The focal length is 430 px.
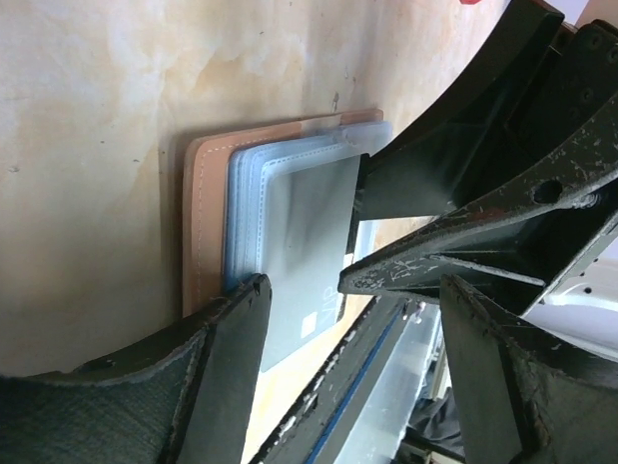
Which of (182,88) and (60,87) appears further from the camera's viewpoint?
(182,88)

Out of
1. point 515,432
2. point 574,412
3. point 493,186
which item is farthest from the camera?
point 493,186

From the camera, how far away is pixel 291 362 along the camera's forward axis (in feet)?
0.74

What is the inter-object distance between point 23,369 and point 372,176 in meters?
0.13

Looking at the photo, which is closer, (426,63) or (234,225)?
(234,225)

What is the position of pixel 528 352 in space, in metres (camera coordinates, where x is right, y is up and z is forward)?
(0.042, -0.023, 0.079)

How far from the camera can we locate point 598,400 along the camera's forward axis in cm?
5.2

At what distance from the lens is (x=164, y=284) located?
12.2 cm

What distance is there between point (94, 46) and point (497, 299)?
164 mm

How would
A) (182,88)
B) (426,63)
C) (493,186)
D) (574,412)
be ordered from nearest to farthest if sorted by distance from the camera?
(574,412) < (182,88) < (493,186) < (426,63)

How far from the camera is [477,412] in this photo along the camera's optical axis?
4.04 inches

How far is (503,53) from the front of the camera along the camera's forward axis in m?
0.16

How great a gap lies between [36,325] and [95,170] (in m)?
0.03

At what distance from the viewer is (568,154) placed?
13.0 centimetres

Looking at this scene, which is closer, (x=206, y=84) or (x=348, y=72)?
(x=206, y=84)

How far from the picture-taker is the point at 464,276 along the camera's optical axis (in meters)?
0.17

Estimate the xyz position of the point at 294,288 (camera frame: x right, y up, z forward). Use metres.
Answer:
(-0.005, -0.022, 0.169)

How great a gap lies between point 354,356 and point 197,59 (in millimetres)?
283

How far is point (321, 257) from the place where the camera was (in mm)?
178

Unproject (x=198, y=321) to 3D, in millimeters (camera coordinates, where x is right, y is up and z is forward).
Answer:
(-26, -21, 104)

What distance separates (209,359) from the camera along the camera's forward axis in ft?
0.30

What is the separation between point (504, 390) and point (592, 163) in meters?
0.08

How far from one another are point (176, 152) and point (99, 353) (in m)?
0.05
